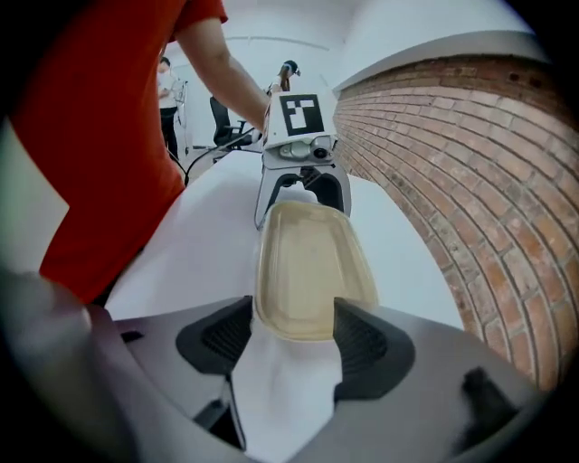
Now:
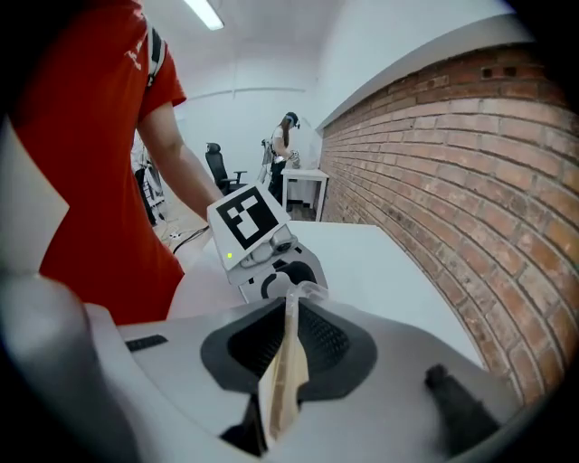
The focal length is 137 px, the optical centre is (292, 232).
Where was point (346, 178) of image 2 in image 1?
[356, 142]
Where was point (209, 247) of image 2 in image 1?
[216, 168]
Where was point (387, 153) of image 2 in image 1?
[401, 123]
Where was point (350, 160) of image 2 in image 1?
[363, 125]
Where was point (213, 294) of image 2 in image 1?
[219, 200]
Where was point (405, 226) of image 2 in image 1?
[405, 192]
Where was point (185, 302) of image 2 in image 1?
[189, 206]
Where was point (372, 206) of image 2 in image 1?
[376, 171]
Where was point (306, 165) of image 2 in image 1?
hidden
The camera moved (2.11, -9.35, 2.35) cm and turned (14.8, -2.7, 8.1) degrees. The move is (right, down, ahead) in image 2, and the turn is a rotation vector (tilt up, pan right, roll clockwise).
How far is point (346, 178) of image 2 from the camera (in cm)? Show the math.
Match in image 1: (356, 142)
Lens distortion: too large to triangulate
Depth ≈ 112.4 cm
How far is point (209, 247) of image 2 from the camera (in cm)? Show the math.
Match in image 1: (216, 168)
Lens distortion: too large to triangulate
Depth ≈ 33.2 cm
